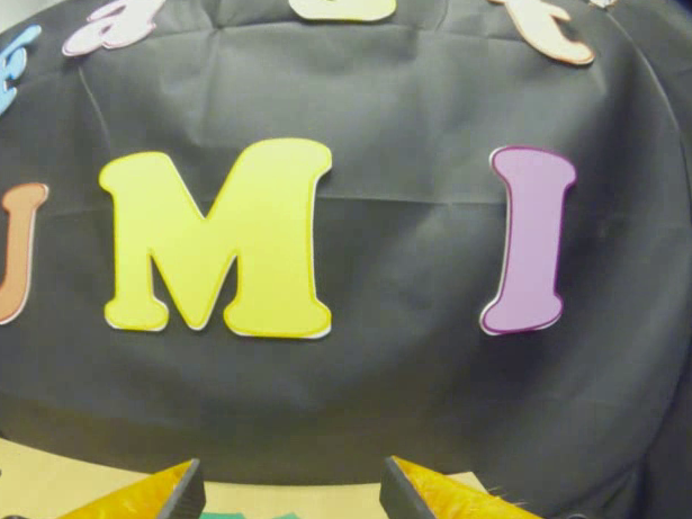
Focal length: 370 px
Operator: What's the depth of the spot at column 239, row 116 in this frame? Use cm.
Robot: about 51.3 centimetres
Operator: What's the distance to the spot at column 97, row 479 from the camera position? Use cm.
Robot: about 43.9 centimetres
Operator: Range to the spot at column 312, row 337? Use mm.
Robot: about 486 millimetres
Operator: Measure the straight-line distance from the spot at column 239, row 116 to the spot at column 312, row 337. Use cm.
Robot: about 40.1 centimetres
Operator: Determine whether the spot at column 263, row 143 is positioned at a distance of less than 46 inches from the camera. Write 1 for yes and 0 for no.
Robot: 1
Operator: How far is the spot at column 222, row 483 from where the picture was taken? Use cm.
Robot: about 52.1 centimetres
